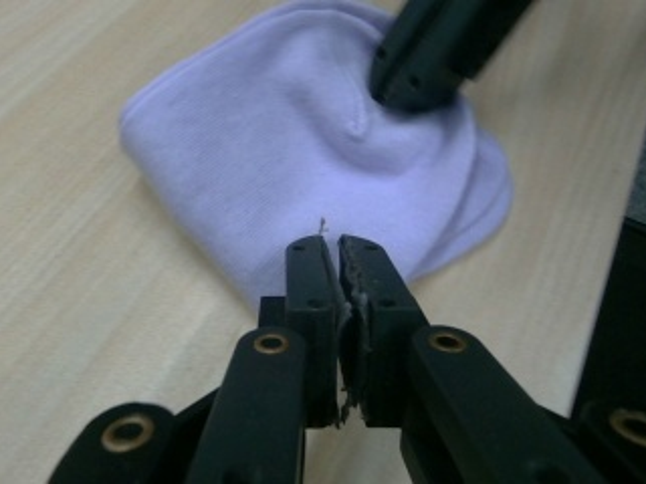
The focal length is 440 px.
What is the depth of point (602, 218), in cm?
13.6
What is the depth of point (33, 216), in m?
0.131
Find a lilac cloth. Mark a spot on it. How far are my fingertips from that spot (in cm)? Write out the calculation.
Where the fingertips would meet: pixel (334, 271), depth: about 11.4 cm
Lilac cloth: pixel (269, 150), depth: about 10.9 cm
Ahead = object depth - fingertip depth = 10.9 - 11.4 = -0.5 cm
Right of the fingertips: about -1.6 cm
Down from the fingertips: about -3.0 cm
Distance = sqrt(ahead^2 + right^2 + down^2) = sqrt((-0.5)^2 + (-1.6)^2 + (-3.0)^2) = 3.4 cm
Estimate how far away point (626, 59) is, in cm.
16.9
